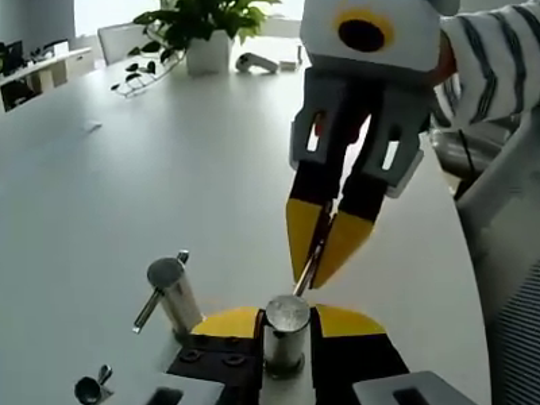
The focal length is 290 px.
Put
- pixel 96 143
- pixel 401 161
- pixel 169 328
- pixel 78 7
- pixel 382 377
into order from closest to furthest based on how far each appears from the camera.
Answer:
pixel 382 377 → pixel 401 161 → pixel 169 328 → pixel 96 143 → pixel 78 7

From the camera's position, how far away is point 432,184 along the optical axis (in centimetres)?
31.4

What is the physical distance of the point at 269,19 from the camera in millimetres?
2072

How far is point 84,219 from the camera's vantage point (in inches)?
9.87

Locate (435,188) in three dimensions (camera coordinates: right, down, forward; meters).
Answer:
(0.205, -0.014, 0.309)

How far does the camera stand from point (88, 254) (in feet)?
0.706

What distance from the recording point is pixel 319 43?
132 mm

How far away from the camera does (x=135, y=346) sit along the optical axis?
15.7cm

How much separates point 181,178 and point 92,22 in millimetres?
4059

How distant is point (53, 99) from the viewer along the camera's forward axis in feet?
2.092

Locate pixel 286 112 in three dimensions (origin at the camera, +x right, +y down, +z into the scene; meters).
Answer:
(0.030, -0.160, 0.487)

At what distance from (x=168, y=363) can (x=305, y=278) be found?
0.343ft

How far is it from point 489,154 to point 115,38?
6.568 feet

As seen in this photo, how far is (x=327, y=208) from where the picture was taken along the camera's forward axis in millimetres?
158

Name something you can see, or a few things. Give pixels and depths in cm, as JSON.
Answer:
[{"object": "potted plant", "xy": [201, 7], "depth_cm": 61.1}]

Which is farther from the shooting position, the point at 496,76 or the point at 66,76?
the point at 66,76

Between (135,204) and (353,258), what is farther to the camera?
(135,204)

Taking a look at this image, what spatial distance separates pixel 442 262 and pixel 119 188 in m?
0.346
